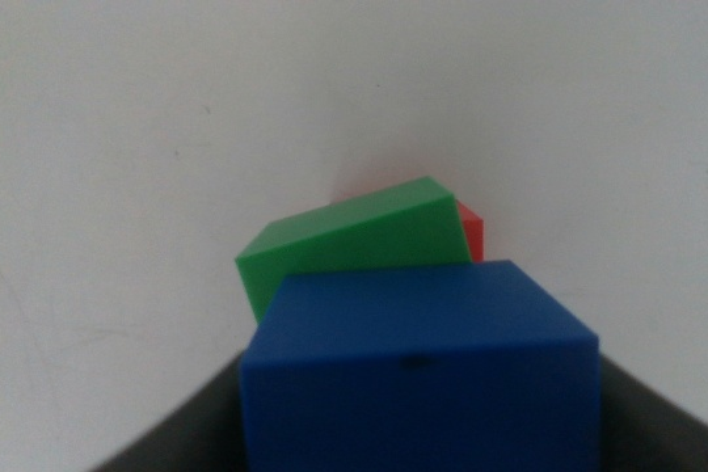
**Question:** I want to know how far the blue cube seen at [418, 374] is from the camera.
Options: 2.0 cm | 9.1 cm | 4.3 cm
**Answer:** 9.1 cm

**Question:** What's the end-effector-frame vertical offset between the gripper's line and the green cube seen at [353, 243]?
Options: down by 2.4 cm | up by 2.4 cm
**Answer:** up by 2.4 cm

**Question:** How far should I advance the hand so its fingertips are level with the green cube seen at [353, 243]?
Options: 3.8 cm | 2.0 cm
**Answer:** 2.0 cm

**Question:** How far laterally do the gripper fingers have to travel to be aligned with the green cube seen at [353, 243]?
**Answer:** left by 1.4 cm

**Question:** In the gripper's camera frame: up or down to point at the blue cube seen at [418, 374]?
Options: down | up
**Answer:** up

